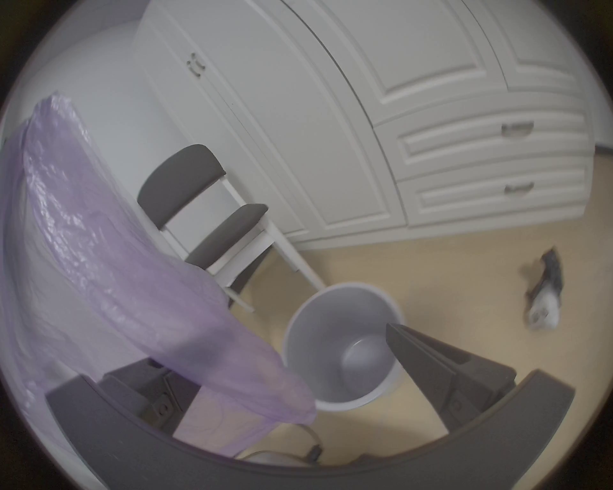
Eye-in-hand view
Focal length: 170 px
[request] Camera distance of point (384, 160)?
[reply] 0.431 m
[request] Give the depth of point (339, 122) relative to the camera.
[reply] 0.406 m
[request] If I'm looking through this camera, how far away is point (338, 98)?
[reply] 0.354 m
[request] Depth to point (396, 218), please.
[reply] 0.559 m
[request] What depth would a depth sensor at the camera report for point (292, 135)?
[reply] 0.495 m
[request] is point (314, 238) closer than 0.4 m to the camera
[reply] nope
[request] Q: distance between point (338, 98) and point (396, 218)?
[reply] 0.438 m
